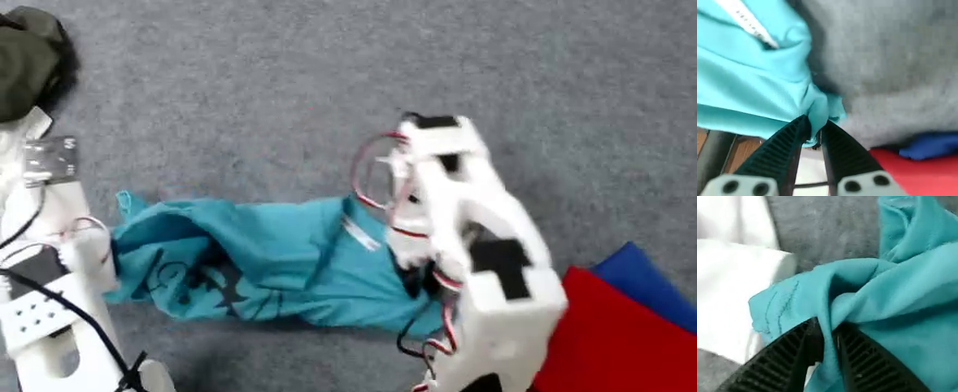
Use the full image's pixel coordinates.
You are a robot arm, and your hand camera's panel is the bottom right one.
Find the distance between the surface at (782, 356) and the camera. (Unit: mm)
105

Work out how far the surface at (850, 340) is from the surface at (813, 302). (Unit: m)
0.022

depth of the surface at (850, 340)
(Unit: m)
0.117

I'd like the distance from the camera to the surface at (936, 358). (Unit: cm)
12.6

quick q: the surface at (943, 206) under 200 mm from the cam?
Yes

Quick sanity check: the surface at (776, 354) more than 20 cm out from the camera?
No

